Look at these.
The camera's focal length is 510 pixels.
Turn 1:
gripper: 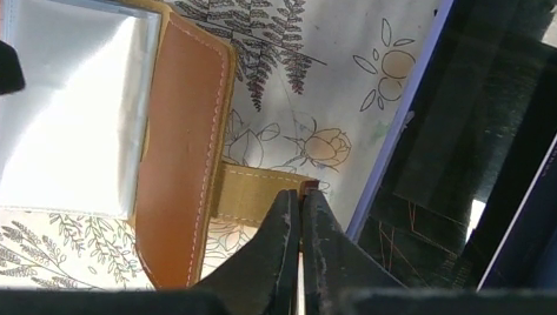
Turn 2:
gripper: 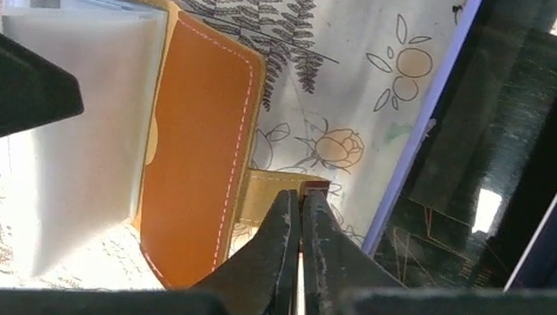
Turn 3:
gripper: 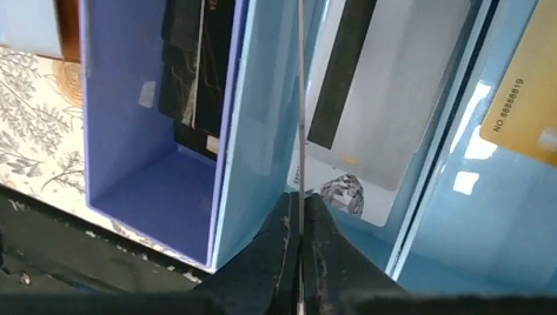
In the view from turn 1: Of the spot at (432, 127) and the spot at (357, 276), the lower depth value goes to the spot at (357, 276).
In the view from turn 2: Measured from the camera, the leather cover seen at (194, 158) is one hundred seventy-six millimetres away.
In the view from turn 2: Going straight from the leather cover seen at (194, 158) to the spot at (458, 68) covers ninety-three millimetres.
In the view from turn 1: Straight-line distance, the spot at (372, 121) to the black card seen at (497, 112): forty-nine millimetres.
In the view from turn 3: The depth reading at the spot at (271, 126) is two hundred twenty-one millimetres.
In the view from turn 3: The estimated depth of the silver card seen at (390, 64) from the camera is two hundred fourteen millimetres.
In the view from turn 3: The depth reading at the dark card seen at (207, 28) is two hundred thirty-seven millimetres.
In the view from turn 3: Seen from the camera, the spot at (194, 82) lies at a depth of two hundred fifty-three millimetres.
